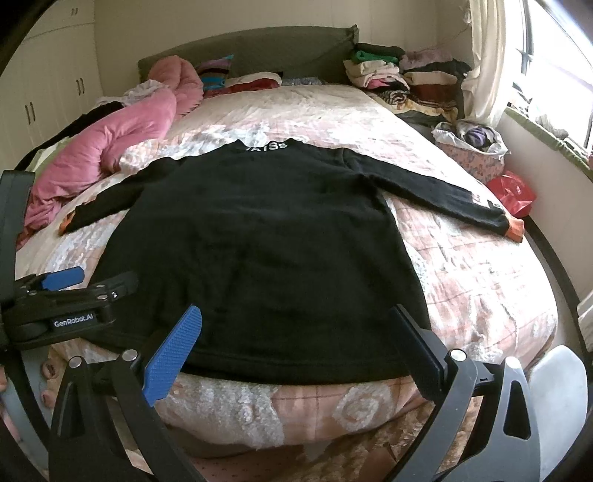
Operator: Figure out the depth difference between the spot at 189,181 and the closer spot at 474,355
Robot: 22.4 cm
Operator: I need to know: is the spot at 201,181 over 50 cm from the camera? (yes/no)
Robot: No
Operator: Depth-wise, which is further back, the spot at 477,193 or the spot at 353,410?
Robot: The spot at 477,193
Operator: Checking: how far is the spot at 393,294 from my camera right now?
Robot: 21.1 cm
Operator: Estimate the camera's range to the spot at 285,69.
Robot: 157.3 cm
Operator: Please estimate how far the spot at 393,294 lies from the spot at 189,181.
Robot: 38.1 cm
